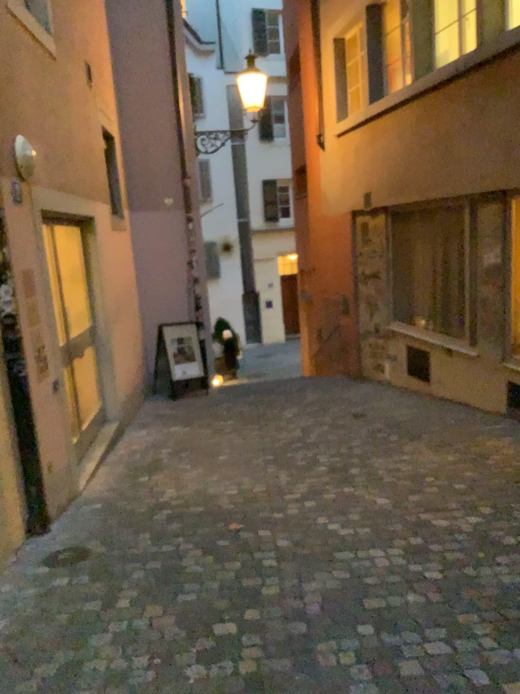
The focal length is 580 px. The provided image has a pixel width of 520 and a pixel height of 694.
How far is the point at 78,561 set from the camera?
3170 mm

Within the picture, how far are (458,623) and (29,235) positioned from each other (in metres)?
3.35

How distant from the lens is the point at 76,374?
486 centimetres

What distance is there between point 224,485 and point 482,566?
80.3 inches

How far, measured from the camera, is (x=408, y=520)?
344 cm

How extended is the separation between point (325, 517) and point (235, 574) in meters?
0.87

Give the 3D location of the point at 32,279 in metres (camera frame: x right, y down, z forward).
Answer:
(-1.51, -0.40, 3.87)

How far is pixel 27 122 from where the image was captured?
13.4ft

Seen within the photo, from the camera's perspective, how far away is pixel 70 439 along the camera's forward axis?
14.8 feet

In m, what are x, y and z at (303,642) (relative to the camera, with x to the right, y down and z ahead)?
(0.18, 1.19, 2.28)

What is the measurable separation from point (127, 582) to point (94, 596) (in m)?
0.18

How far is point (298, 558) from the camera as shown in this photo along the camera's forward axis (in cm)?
304

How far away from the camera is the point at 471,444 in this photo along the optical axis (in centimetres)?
477

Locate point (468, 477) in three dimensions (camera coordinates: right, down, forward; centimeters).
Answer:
(147, 96, 405)

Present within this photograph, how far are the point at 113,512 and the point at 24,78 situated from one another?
3.02 m

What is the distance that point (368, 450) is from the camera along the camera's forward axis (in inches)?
197

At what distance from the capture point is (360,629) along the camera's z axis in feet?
7.72

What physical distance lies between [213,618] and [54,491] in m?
1.92
